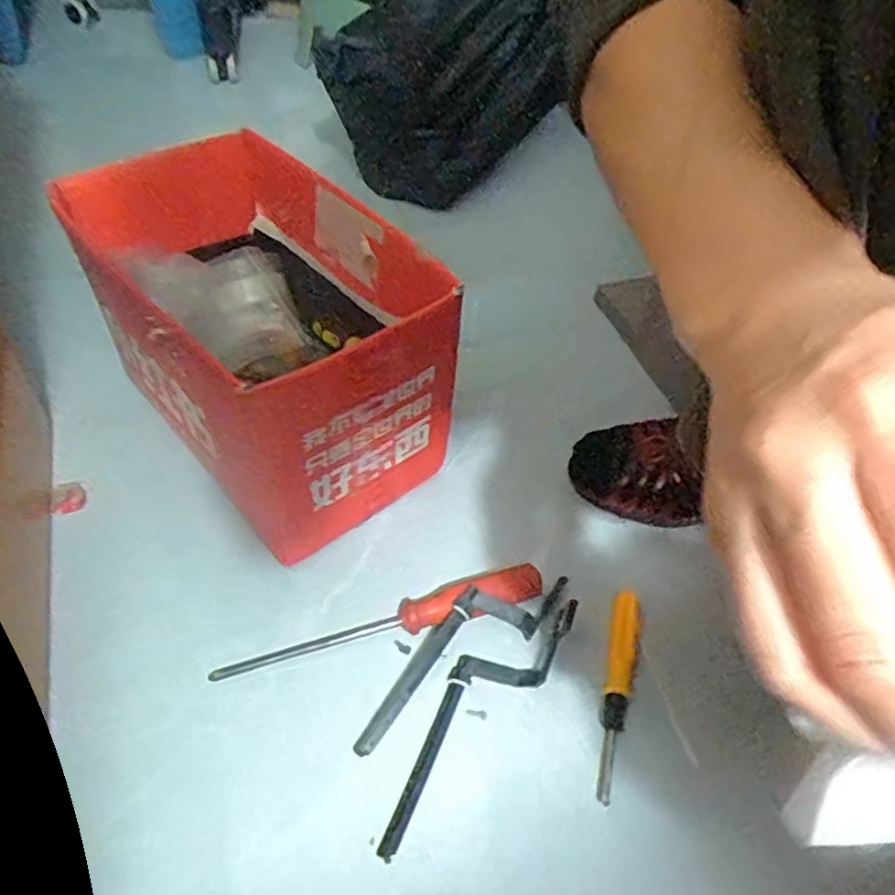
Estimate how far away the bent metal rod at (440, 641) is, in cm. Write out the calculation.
Edges: (359, 736), (565, 587)
Real size parallel to the image plane ≈ 16.2 cm
Size in the image = √((565 − 359)² + (736 − 587)²) = 254 px
Focal length ≈ 670 px
Distance from the camera = focal length × real size ÷ size in the image = 670 × 16.2 ÷ 254 = 42.7 cm
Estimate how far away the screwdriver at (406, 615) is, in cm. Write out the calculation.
Edges: (208, 677), (540, 575)
Real size parallel to the image plane ≈ 22.6 cm
Size in the image = √((540 − 208)² + (677 − 575)²) = 347 px
Distance from the camera = focal length × real size ÷ size in the image = 670 × 22.6 ÷ 347 = 43.6 cm
